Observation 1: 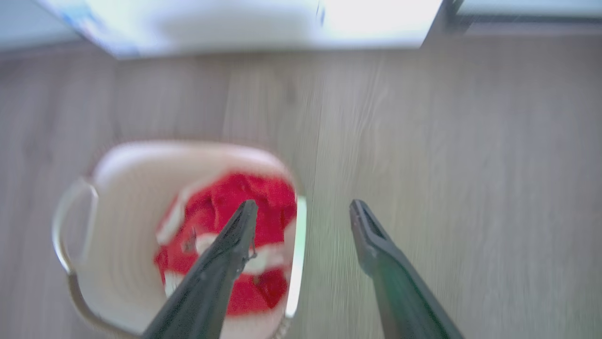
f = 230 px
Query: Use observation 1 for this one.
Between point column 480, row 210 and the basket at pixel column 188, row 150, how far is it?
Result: ~17.1in
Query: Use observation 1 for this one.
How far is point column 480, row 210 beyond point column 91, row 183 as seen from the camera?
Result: ~2.3in
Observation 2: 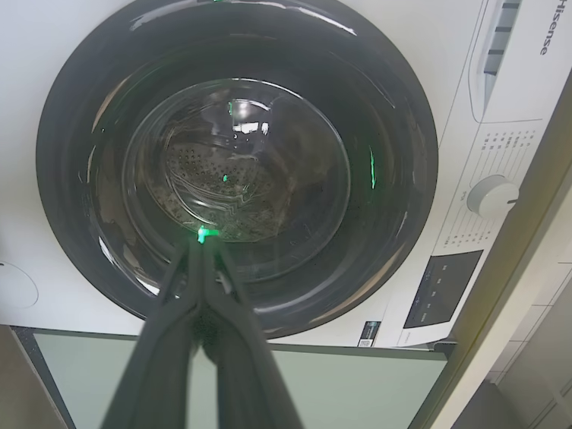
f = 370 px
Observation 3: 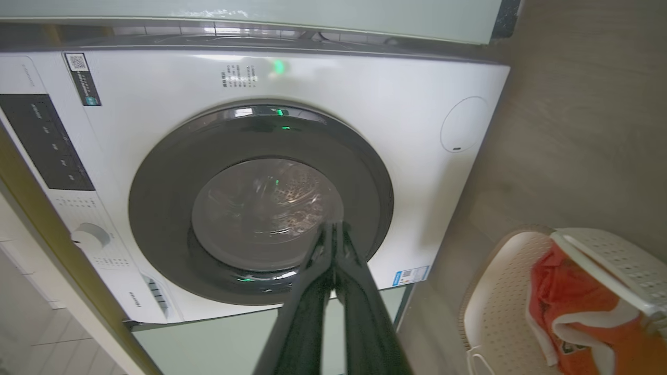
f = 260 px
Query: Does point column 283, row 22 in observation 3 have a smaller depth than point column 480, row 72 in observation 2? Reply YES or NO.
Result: YES
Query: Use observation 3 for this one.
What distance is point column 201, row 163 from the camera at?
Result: ~15.6in
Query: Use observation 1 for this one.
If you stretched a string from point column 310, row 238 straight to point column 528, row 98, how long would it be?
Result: ~16.9in
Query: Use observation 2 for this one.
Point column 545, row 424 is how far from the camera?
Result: ~37.3in
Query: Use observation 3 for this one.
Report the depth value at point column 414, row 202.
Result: ~21.7in
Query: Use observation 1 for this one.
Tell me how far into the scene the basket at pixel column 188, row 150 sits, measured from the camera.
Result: ~11.4in
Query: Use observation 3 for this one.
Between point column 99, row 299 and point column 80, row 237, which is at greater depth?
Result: point column 99, row 299
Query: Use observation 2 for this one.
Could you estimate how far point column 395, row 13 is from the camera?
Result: ~14.9in
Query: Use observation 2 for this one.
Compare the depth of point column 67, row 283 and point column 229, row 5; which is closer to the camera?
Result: point column 229, row 5
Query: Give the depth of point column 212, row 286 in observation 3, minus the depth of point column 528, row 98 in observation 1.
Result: 6.1in
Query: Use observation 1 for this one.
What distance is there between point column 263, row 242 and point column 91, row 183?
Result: ~9.4in
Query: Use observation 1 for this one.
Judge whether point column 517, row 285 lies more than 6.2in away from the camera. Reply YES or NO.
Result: YES
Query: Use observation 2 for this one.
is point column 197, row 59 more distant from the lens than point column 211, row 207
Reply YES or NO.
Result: NO
